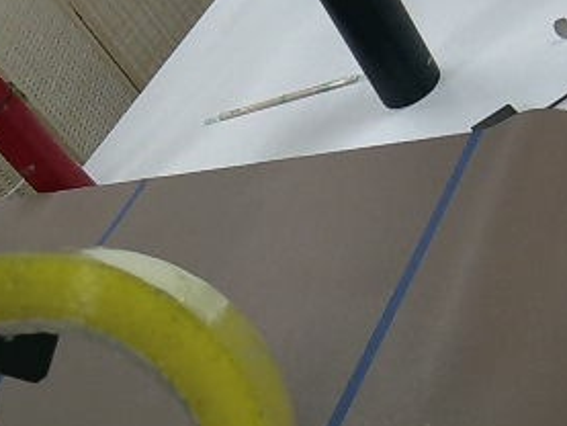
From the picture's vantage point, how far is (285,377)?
0.64 m

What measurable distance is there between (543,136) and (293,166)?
246mm

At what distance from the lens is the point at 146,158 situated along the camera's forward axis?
1.31 metres

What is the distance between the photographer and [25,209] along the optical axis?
1.12 m

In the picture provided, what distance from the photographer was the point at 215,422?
224 mm

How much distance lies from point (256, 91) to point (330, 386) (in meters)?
0.72

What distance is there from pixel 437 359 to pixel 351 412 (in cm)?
6.2

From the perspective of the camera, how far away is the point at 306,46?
128.4 cm

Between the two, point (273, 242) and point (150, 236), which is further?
point (150, 236)

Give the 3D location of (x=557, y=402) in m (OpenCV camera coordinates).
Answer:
(0.146, 0.101, 0.495)

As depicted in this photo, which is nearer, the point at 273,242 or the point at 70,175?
the point at 273,242

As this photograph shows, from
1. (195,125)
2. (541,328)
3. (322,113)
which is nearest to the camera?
(541,328)

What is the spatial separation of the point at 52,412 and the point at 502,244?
39.3 cm

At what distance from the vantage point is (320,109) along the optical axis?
3.697ft

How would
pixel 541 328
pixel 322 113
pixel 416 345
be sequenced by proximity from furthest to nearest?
pixel 322 113 > pixel 416 345 > pixel 541 328

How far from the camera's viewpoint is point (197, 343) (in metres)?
0.23

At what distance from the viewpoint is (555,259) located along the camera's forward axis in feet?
1.88

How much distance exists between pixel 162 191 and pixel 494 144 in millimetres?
380

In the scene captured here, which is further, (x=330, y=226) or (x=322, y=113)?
(x=322, y=113)

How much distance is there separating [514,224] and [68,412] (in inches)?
15.07

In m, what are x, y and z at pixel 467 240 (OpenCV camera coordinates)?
(0.124, 0.019, 0.634)

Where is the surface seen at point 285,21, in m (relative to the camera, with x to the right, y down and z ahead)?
(0.003, -0.276, 1.389)

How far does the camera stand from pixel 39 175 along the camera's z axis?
45.75 inches
